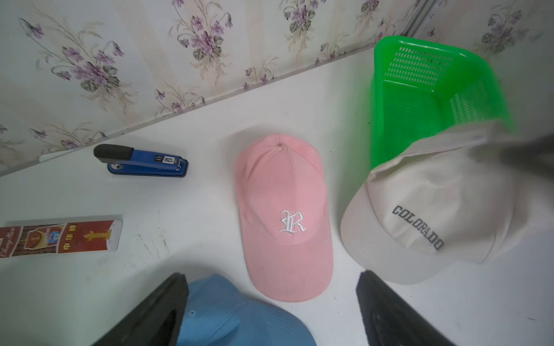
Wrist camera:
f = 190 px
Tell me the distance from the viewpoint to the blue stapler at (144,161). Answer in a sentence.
Along the camera's viewing axis, the blue stapler at (144,161) is 14.3 in out.
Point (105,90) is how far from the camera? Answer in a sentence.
Judging by eye, point (105,90) is 15.1 in from the camera.
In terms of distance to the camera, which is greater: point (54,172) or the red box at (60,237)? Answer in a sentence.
When point (54,172) and the red box at (60,237) are compared by camera distance, the farther is point (54,172).
